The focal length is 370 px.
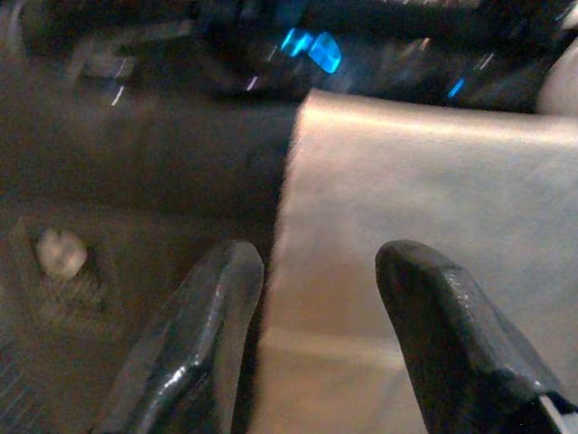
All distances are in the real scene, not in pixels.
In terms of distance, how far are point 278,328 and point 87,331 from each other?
116 millimetres

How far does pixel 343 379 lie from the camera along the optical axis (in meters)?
0.205

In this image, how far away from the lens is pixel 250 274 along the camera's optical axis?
89mm

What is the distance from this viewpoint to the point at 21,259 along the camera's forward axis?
0.636ft

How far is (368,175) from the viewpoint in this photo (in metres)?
0.161

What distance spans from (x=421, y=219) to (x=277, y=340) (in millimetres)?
97

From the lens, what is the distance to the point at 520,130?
155mm

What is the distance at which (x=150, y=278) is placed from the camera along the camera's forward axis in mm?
192

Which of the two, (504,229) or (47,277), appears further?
(47,277)

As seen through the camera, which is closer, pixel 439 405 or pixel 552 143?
pixel 439 405

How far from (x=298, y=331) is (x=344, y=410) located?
0.066 metres

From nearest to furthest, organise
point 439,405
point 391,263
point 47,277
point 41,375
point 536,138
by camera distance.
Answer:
point 439,405, point 391,263, point 536,138, point 47,277, point 41,375

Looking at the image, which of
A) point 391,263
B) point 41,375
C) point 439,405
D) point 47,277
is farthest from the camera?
point 41,375

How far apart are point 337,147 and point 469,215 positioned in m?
0.067

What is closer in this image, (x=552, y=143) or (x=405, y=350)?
(x=405, y=350)

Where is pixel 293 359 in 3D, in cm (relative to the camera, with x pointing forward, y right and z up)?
(20.0, -0.1, -7.8)

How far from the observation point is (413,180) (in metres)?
0.161

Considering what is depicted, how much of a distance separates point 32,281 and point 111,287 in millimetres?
47

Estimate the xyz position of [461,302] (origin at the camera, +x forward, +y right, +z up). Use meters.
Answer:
(0.064, 0.029, -0.015)

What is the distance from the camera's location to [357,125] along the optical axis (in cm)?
16.0

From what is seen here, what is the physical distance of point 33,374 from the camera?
23.5 cm

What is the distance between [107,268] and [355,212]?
13.3 centimetres

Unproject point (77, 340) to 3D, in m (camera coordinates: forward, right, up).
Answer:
(0.217, -0.132, -0.074)
